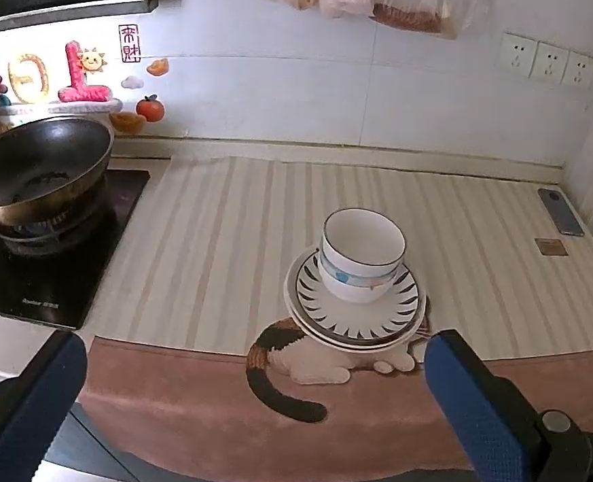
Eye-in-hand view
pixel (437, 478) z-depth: 33.5 inches.
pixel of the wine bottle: Can't see any wine bottle.
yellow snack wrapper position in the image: No yellow snack wrapper in this image.
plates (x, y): (356, 313)
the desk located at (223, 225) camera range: 29.0 inches.
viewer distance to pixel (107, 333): 21.7 inches.
